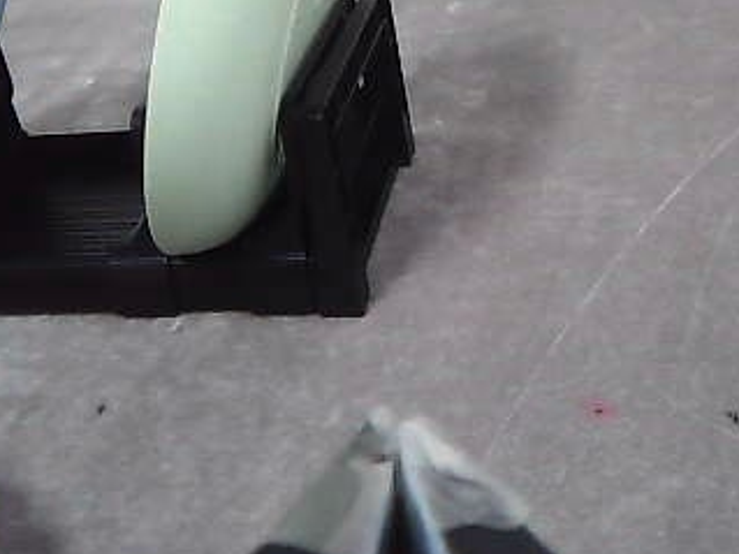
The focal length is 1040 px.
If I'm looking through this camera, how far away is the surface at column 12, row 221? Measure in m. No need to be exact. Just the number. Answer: 0.45
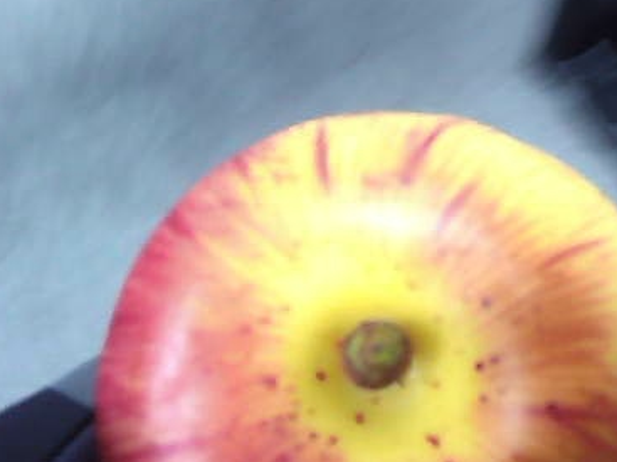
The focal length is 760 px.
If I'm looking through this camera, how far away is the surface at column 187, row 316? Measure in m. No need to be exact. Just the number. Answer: 0.10
